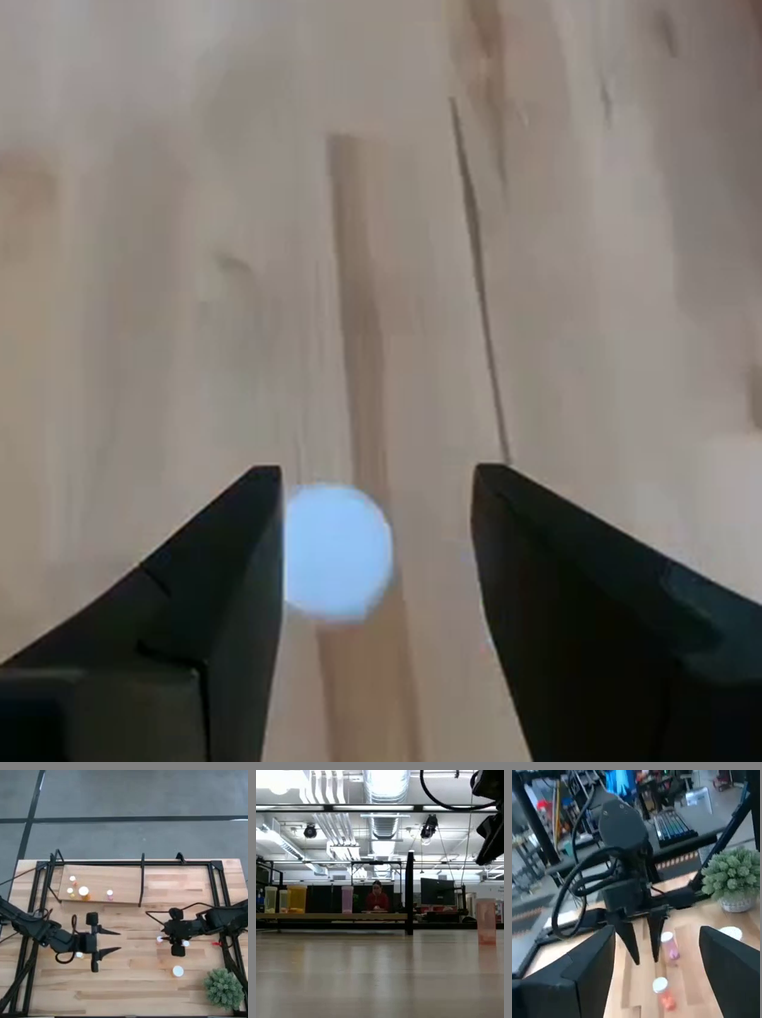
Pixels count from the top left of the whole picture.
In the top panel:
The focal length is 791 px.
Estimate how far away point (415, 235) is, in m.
0.252
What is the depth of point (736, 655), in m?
0.060
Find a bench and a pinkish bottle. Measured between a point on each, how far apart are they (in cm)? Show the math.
Bench: at (37, 307), depth ≈ 23.7 cm
Pinkish bottle: at (336, 546), depth ≈ 16.0 cm
Offset in the image plane ≈ 10.4 cm
Depth offset = 23.7 - 16.0 = 7.7 cm
Straight-line distance = sqrt(offset in the image plane^2 + depth offset^2) = sqrt(10.4^2 + 7.7^2) = 12.9 cm
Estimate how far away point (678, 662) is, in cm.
6.1
